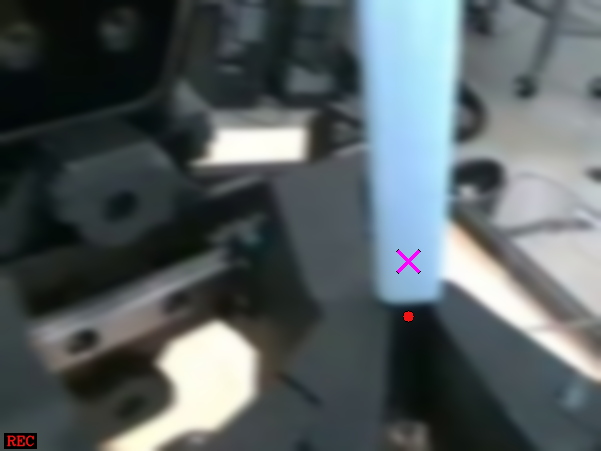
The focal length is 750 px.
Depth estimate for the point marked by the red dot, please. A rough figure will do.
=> It's roughly 10 centimeters from the lens.
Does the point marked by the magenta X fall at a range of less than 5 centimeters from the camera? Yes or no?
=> No.
